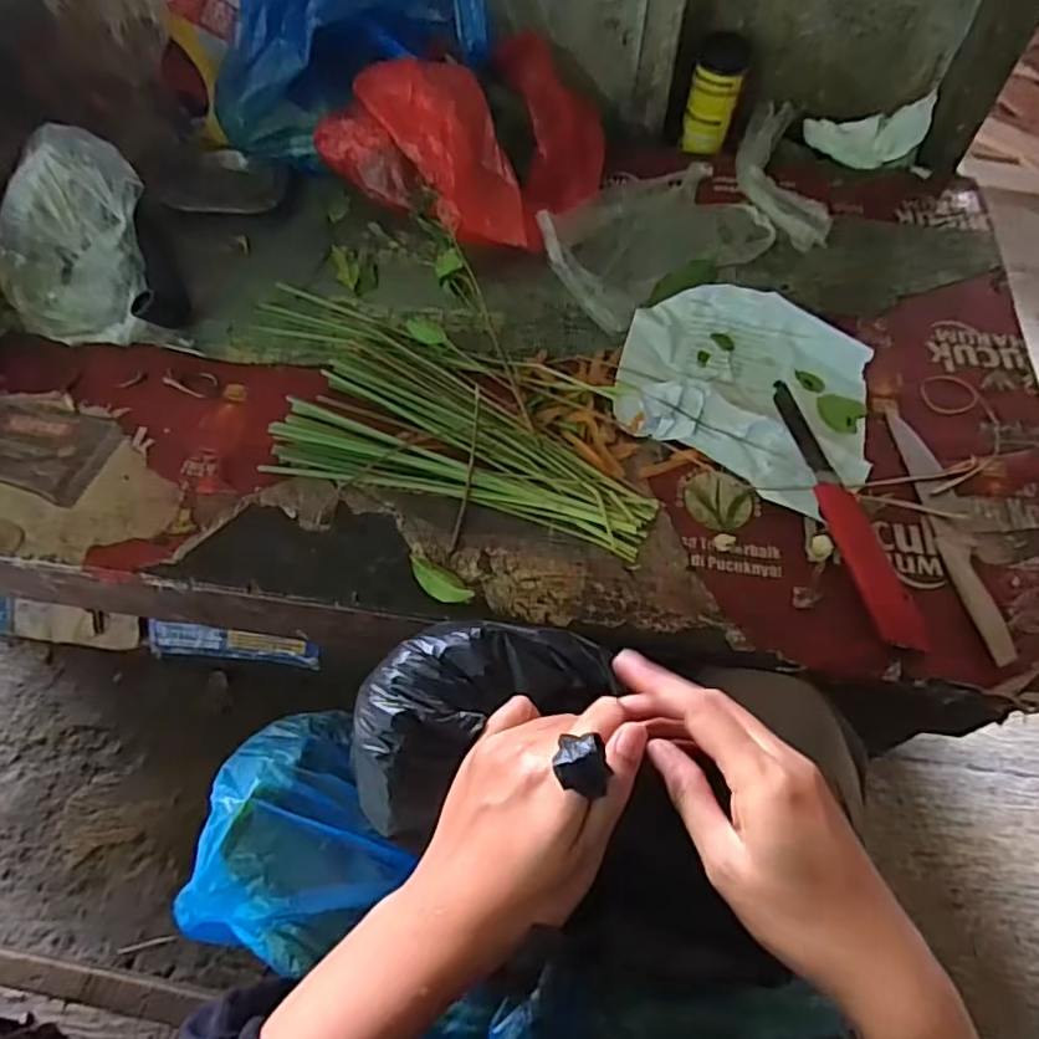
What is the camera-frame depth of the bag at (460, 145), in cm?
69.8
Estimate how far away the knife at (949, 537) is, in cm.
53.5
